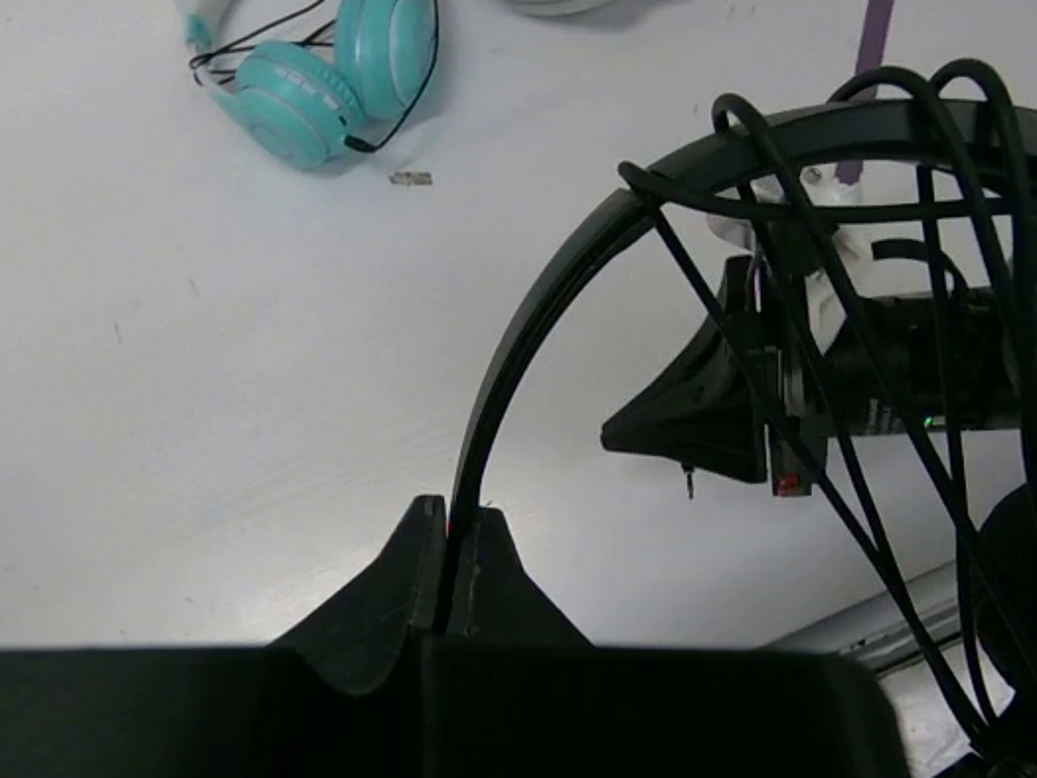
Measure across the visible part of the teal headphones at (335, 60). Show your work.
Actual span ≈ 17.5 cm
Edge pixels: (190, 60), (435, 60)
Span in the image = 435 - 190 = 245 px
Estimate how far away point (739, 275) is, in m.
0.297
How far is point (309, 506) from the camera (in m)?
0.518
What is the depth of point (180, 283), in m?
0.556
